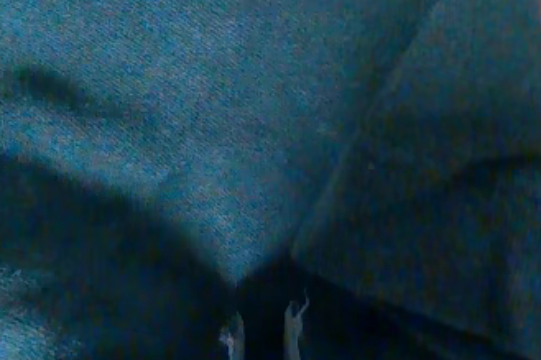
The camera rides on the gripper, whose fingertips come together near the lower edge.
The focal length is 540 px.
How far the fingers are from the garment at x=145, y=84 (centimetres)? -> 5.0cm
